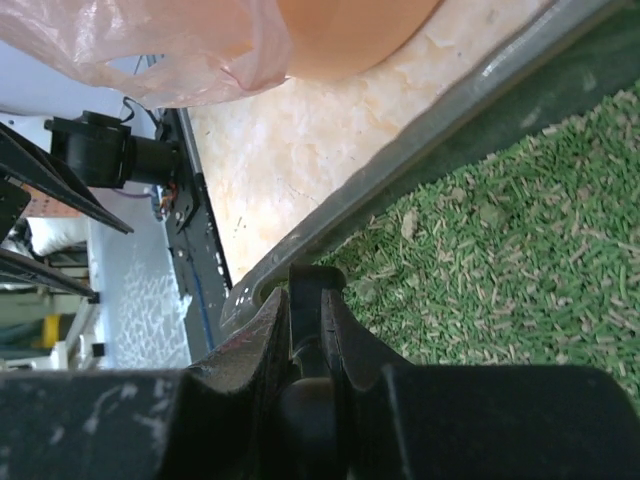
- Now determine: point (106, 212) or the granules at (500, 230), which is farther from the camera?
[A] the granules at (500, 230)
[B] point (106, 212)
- [B] point (106, 212)
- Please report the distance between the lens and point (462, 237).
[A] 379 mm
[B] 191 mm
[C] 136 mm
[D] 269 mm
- [B] 191 mm
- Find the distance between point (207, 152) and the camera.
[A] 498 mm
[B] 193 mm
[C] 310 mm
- [A] 498 mm
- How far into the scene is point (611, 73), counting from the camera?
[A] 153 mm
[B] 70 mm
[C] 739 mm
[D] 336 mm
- [A] 153 mm
